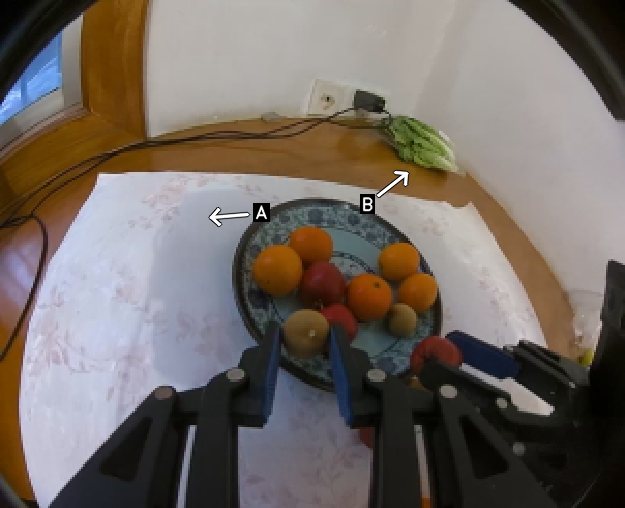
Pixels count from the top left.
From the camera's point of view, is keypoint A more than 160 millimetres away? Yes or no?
Yes
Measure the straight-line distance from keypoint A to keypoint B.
356 millimetres
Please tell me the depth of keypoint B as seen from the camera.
393 millimetres
